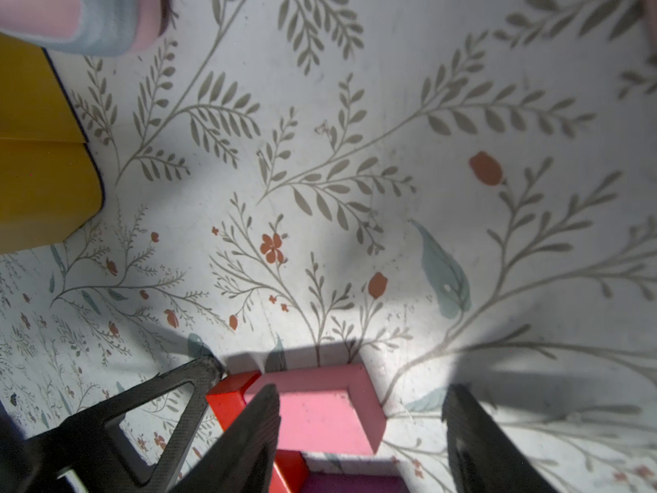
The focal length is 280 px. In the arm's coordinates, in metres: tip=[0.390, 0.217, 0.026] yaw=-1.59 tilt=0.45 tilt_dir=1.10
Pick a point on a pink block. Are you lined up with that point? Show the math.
Pink block: at (329, 406)
Where the gripper would land: (385, 367)
Error right in the picture: about -0.017 m
Error up in the picture: about -0.010 m
Picture right, in the arm's axes = (cos(yaw), sin(yaw)) = (cos(-1.59), sin(-1.59)) = (-0.019, -1.000)
Picture up, in the arm's axes = (-sin(yaw), cos(yaw)) = (1.000, -0.019)
Move = error right * picture right + error up * picture up = -0.017 * (-0.019, -1.000) + (-0.010) * (1.000, -0.019) = (-0.010, 0.017) m
Target = tip + move = (0.390, 0.217) + (-0.010, 0.017) = (0.380, 0.234) m
Length of the move = sqrt((-0.010)^2 + 0.017^2) = 0.01972 m
Lined up (within 0.02 m)? 0.01972 < 0.02, so yes
